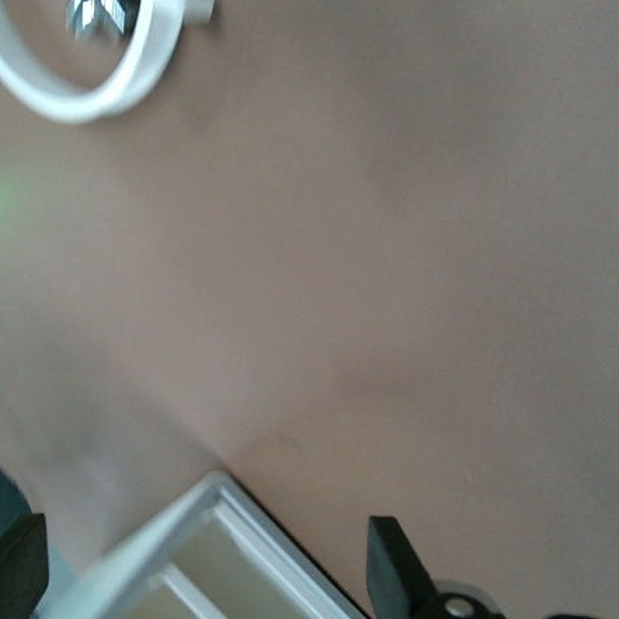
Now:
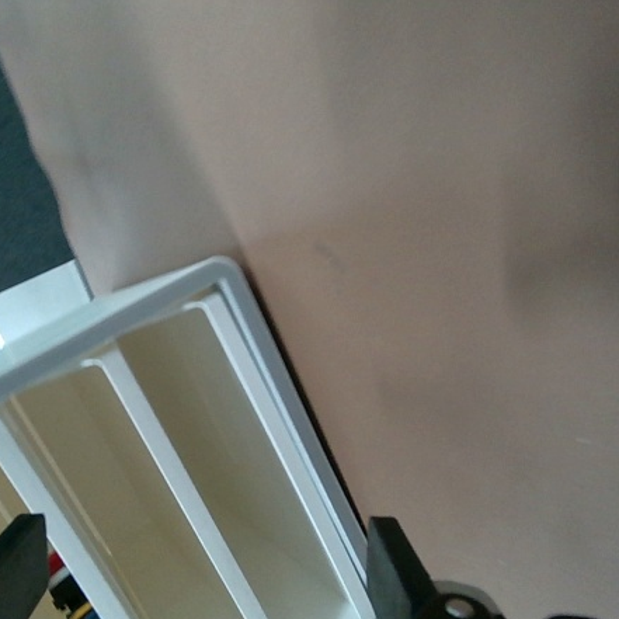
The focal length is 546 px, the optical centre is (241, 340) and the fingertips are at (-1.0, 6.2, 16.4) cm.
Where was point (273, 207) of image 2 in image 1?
[241, 426]
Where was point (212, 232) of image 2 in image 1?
[196, 460]
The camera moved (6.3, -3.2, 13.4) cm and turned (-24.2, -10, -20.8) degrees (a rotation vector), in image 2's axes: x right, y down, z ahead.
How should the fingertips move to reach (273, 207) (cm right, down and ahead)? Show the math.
Same point in image 1: (241, 426)
Lens distortion: small
Without the rotation = (241, 426) rotated by (24.2, 10, 20.8) degrees = (349, 208)
Shift in x = 349 - 273 = 76 px
Pixels from centre = 349 - 241 = 108 px
Depth = (focal length * move right - pixels from centre * move ahead) / shift = (546 * 6.3 - 108 * 13.4) / 76 = (3439.8 - 1447.2) / 76 = 1992.6 / 76 = 26.2 cm
Right of the camera = (x - centre x) * depth / focal length = (273 - 241) * 26.2 / 546 = 1.5 cm
Down from the camera = (y - centre y) * depth / focal length = (207 - 340) * 26.2 / 546 = -6.4 cm
From the fingertips = (right, down, depth) - fingertips = (1.5, -6.4, 26.2) - (-1.0, 6.2, 16.4) = (2.5, -12.6, 9.8) cm
Would the fingertips close on that exact spot? no
